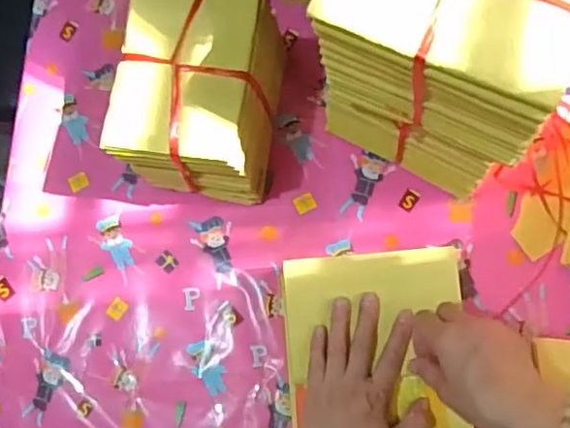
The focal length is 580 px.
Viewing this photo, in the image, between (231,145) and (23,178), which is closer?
(231,145)

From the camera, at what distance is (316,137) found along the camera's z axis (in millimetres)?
623

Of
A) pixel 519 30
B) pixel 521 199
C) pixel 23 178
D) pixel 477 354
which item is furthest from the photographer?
pixel 23 178

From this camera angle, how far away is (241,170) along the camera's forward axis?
1.701 feet

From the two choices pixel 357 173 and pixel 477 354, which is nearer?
pixel 477 354

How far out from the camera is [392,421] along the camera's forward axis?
51.1 cm

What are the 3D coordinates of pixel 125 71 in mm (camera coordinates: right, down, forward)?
(-137, -121, 512)

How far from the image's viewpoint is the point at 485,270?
573mm

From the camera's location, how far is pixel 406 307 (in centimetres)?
53.0

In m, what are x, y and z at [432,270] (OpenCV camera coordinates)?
(0.136, 0.053, 0.528)

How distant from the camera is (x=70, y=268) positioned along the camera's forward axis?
24.31 inches

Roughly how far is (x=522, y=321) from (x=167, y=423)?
371 mm

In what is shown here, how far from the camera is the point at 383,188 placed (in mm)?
602

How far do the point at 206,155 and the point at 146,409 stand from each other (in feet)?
0.903

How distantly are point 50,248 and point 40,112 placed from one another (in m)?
0.150

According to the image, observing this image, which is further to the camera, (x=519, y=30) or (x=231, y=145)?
(x=231, y=145)

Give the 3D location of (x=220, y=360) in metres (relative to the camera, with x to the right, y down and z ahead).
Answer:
(-0.067, 0.152, 0.584)

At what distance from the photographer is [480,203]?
584mm

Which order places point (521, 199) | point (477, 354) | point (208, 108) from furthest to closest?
point (521, 199)
point (208, 108)
point (477, 354)

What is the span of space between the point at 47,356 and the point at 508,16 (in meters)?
0.527

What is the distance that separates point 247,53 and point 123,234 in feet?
0.776

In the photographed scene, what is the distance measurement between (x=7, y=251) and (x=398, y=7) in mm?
477

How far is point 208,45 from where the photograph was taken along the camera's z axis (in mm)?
510
